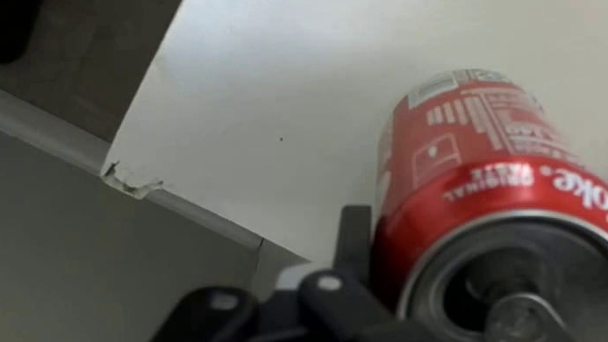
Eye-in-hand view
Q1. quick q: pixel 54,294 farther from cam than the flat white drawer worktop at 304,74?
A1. yep

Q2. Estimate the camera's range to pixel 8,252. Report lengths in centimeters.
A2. roughly 85.5 cm

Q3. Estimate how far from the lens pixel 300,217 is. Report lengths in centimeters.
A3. roughly 27.1 cm

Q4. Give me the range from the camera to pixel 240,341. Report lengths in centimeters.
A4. roughly 10.8 cm

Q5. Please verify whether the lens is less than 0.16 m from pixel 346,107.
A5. nope

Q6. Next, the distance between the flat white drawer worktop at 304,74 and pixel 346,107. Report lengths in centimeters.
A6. roughly 2.1 cm

